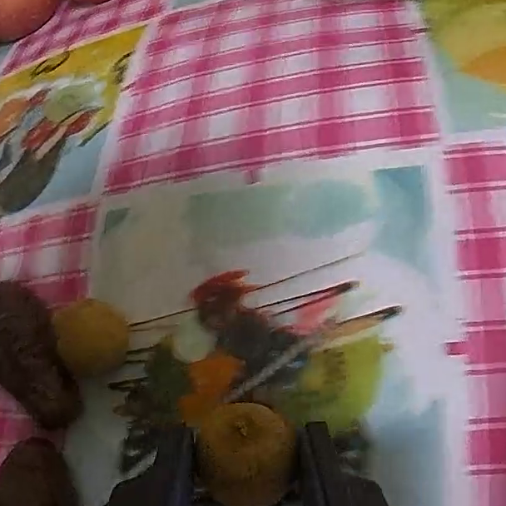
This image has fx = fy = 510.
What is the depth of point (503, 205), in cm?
13.1
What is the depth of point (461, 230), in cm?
13.5
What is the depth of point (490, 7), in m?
0.161
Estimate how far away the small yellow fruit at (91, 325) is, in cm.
15.5
